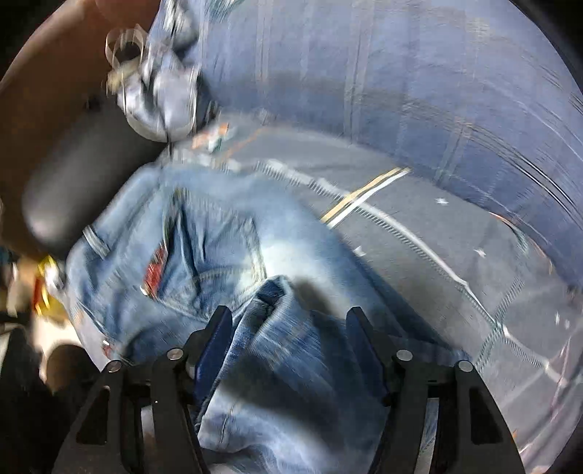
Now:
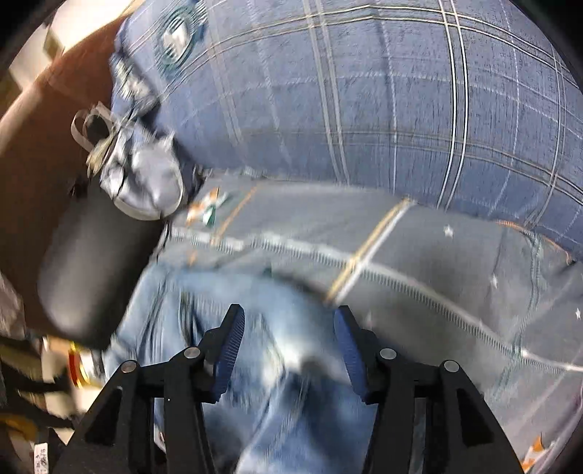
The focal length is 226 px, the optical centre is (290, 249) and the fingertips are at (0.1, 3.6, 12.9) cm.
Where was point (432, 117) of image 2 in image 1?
[444, 98]
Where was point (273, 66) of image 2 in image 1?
[314, 27]
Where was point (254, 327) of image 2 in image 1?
[242, 226]
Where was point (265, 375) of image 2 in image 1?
[242, 280]
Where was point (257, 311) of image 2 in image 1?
[249, 213]
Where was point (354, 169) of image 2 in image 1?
[363, 129]
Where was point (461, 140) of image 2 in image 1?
[468, 124]
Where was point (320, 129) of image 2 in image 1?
[340, 88]
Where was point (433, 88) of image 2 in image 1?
[450, 75]
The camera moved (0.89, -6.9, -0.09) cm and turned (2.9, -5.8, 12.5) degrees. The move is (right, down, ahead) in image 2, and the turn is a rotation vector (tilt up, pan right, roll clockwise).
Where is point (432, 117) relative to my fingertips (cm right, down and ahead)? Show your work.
Same point in image 1: (444, 98)
Lens distortion: too large to triangulate
Depth ≈ 16.1 cm
Right of the camera ≈ 14.0 cm
Down from the camera ≈ -12.9 cm
Offset = (right, down, depth) - fingertips = (14.0, -12.9, 16.1) - (0.1, 3.6, 12.9) = (13.9, -16.5, 3.2) cm
Between the fingers? no
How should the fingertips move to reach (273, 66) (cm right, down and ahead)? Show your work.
Same point in image 1: (314, 27)
Lens distortion: too large to triangulate
Depth ≈ 18.9 cm
Right of the camera ≈ -1.8 cm
Down from the camera ≈ -20.2 cm
Offset = (right, down, depth) - fingertips = (-1.8, -20.2, 18.9) - (0.1, 3.6, 12.9) = (-1.9, -23.8, 6.0) cm
Between the fingers? no
